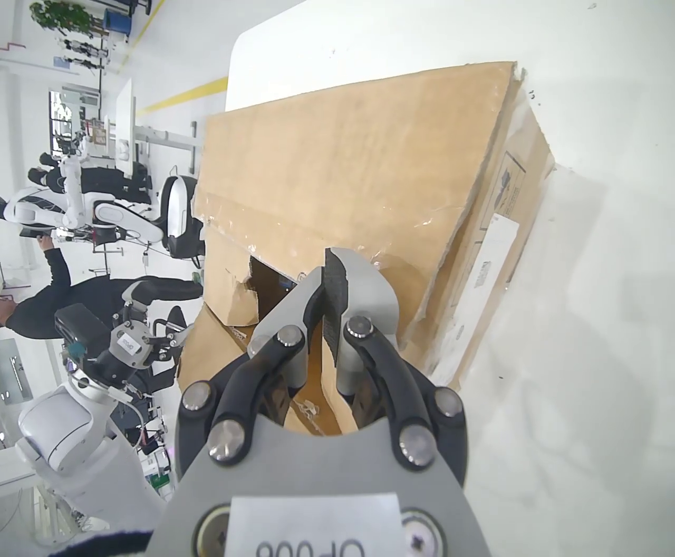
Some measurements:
pixel (579,428) depth estimate	18.9 centimeters
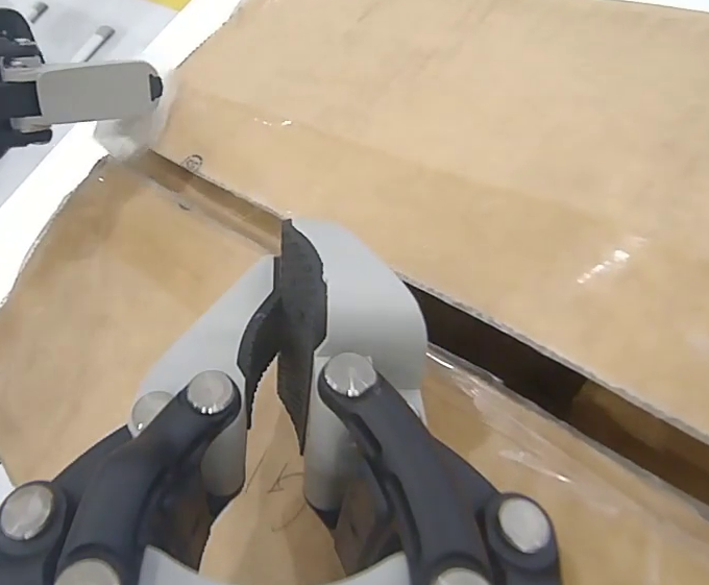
pixel (383,26) depth estimate	18.4 centimeters
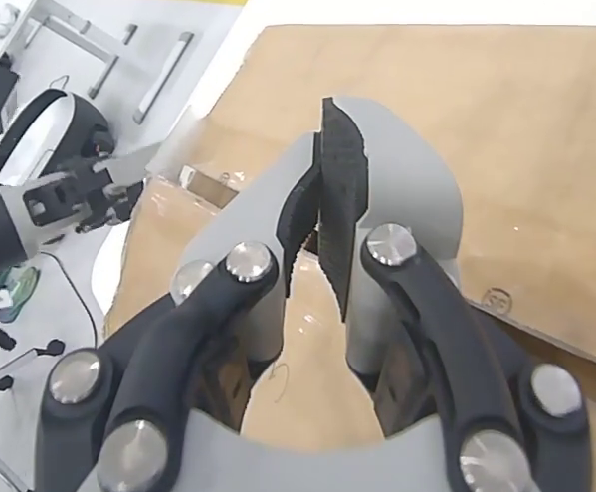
pixel (287,1) depth estimate	59.5 centimeters
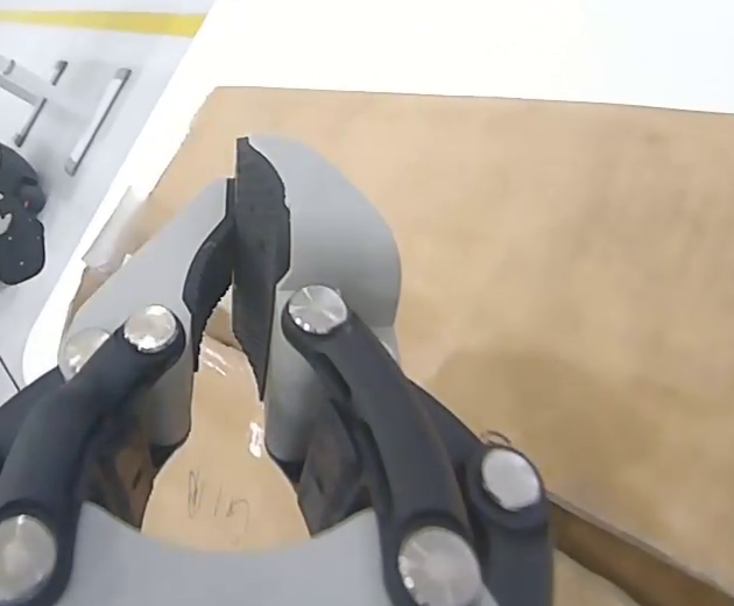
pixel (388,401) depth estimate	8.0 centimeters
